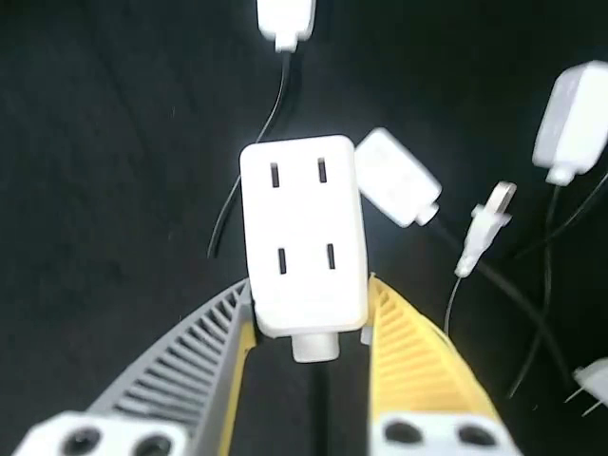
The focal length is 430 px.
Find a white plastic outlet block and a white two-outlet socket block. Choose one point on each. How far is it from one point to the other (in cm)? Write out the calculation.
White plastic outlet block: pixel (393, 180), depth ≈ 22.9 cm
White two-outlet socket block: pixel (305, 237), depth ≈ 11.7 cm
Offset across the image ≈ 5.6 cm
Depth offset = 22.9 - 11.7 = 11.2 cm
Total distance = √(offset across the image² + depth offset²) = √(5.6² + 11.2²) = 12.5 cm
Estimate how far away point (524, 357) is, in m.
0.254
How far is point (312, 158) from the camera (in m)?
0.119
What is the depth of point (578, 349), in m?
0.250
